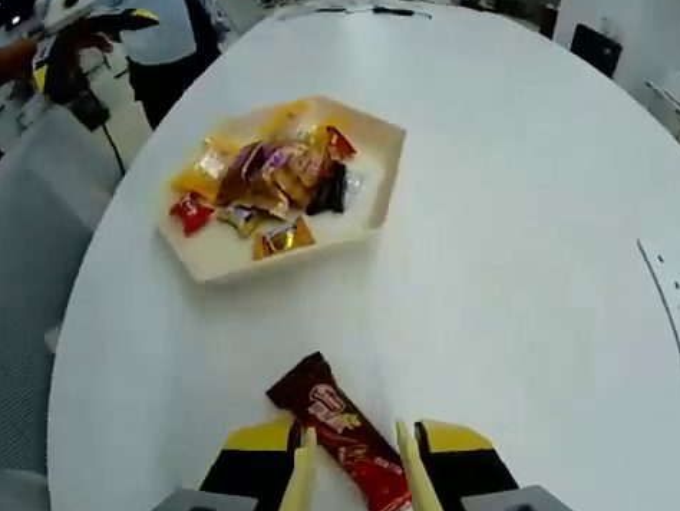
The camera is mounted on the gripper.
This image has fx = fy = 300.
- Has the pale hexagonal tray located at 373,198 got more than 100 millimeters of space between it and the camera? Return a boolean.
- true
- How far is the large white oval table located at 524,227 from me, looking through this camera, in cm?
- Somewhere near 21.2 centimeters.
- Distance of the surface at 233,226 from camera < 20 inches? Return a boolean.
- true
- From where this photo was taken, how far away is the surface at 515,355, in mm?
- Roughly 155 millimeters from the viewpoint.
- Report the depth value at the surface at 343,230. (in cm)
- About 21.1 centimeters from the camera.
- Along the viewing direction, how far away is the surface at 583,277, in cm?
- Depth: 18.1 centimeters.
